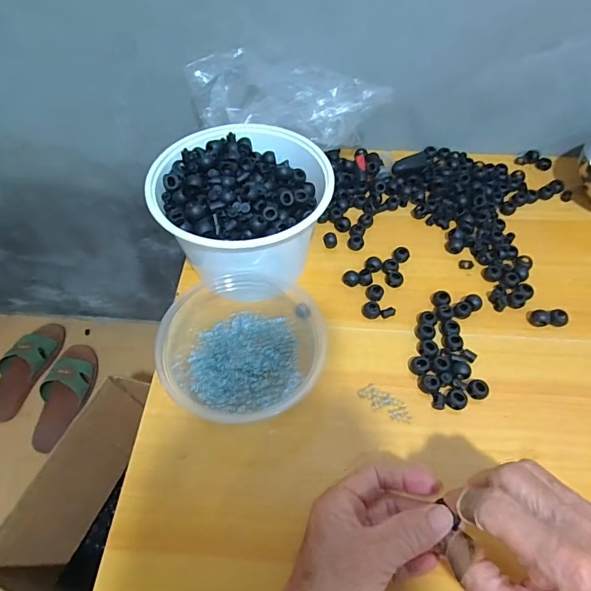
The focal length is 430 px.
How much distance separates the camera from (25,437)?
85.7 cm

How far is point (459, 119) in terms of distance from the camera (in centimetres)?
55.3

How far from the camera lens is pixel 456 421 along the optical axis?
1.222ft

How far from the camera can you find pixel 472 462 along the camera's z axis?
0.349m

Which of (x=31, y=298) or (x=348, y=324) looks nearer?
(x=348, y=324)

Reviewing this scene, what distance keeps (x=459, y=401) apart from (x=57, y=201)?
679mm

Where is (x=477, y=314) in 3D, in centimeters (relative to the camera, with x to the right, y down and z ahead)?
(18.5, 1.9, 43.3)

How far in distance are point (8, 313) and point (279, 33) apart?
0.963 meters

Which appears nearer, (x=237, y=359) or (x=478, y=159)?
(x=237, y=359)

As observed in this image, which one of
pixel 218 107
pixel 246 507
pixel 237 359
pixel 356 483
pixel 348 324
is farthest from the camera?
pixel 218 107

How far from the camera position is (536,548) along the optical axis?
214 millimetres

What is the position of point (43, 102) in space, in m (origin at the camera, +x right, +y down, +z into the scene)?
(-0.346, -0.265, 0.586)

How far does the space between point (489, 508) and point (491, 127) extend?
48.8 centimetres

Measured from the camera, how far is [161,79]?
1.829ft

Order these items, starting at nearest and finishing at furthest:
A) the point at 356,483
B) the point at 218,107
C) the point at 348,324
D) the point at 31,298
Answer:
the point at 356,483, the point at 348,324, the point at 218,107, the point at 31,298

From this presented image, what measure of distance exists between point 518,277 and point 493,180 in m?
0.157

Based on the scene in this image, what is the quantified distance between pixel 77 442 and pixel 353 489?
20.23 inches

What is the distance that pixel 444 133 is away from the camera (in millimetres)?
567

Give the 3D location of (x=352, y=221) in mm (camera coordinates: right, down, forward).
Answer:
(69, -89, 514)

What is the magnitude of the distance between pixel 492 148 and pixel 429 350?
1.093 ft

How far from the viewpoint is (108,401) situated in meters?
0.674

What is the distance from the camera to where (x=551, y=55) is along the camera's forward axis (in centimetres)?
48.1
